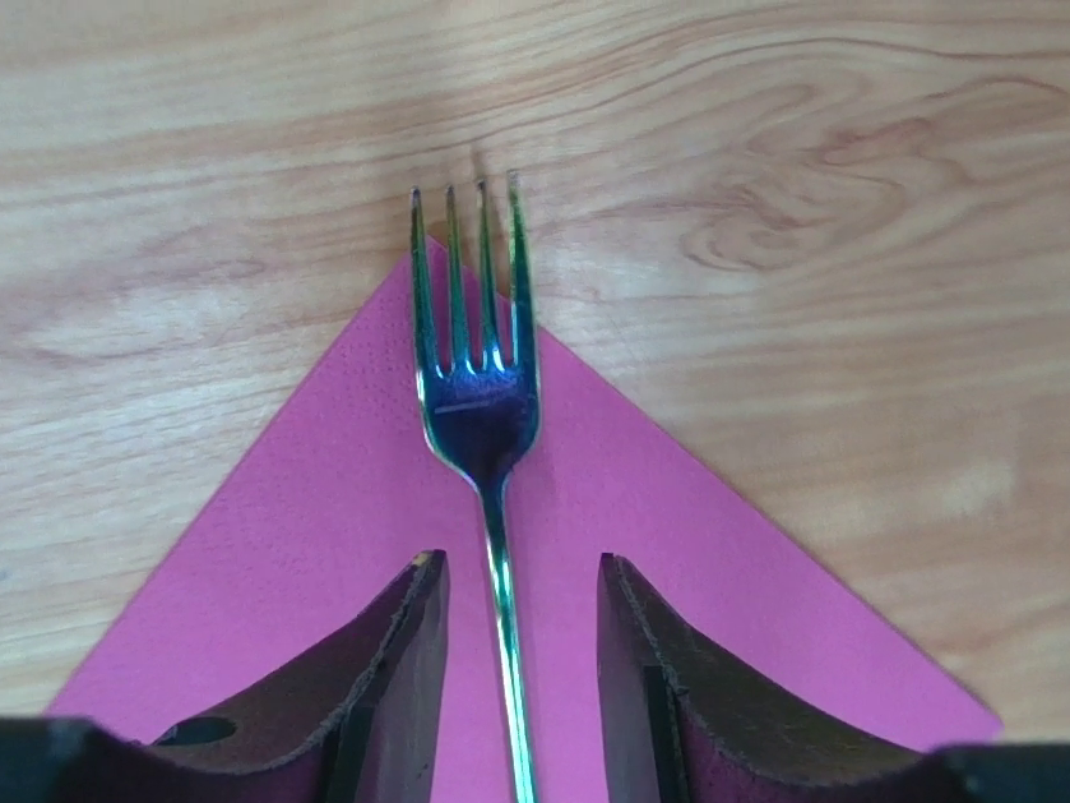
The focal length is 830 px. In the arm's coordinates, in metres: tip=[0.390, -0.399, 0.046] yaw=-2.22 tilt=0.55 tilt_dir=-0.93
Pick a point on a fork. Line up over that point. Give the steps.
Fork: pixel (478, 393)
Going straight down, the gripper lands at: (501, 512)
Error right in the image: about -0.005 m
Error up in the image: about 0.026 m
Image right, in the arm's axes = (cos(yaw), sin(yaw)) = (cos(-2.22), sin(-2.22)) = (-0.605, -0.797)
Image up, in the arm's axes = (-sin(yaw), cos(yaw)) = (0.797, -0.605)
Move = error right * image right + error up * image up = -0.005 * (-0.605, -0.797) + 0.026 * (0.797, -0.605) = (0.024, -0.012) m
New position = tip + move = (0.390, -0.399) + (0.024, -0.012) = (0.414, -0.411) m
Distance to move = sqrt(0.024^2 + (-0.012)^2) = 0.027 m
Lined up before the move (within 0.02 m)? 0.027 >= 0.02, so no
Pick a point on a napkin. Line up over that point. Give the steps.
Napkin: pixel (337, 499)
Going straight down, the gripper lands at: (501, 512)
Error right in the image: about -0.034 m
Error up in the image: about 0.004 m
Image right, in the arm's axes = (cos(yaw), sin(yaw)) = (cos(-2.22), sin(-2.22)) = (-0.605, -0.797)
Image up, in the arm's axes = (-sin(yaw), cos(yaw)) = (0.797, -0.605)
Move = error right * image right + error up * image up = -0.034 * (-0.605, -0.797) + 0.004 * (0.797, -0.605) = (0.024, 0.025) m
New position = tip + move = (0.390, -0.399) + (0.024, 0.025) = (0.414, -0.374) m
Distance to move = sqrt(0.024^2 + 0.025^2) = 0.035 m
Lined up before the move (within 0.02 m)? 0.035 >= 0.02, so no
